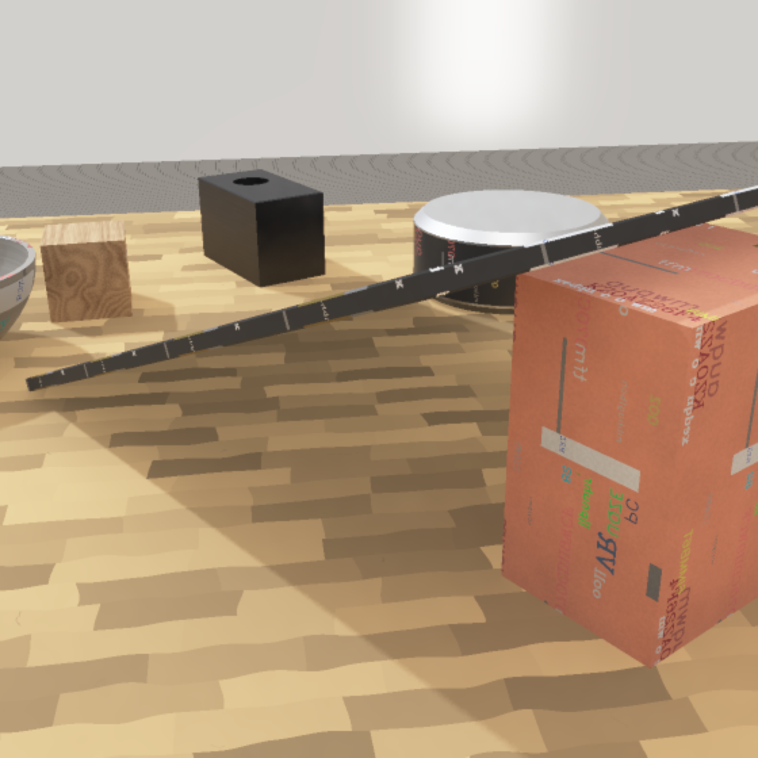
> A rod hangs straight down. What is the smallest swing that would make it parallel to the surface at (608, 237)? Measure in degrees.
~23 deg
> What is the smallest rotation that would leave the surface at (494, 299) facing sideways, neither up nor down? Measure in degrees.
~1 deg
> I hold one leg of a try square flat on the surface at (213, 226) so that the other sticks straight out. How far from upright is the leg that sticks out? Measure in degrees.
~90 deg
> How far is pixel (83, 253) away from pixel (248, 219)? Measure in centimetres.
~8 centimeters
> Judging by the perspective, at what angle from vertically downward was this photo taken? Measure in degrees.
~67 deg
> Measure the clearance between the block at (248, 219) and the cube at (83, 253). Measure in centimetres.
~5 centimeters
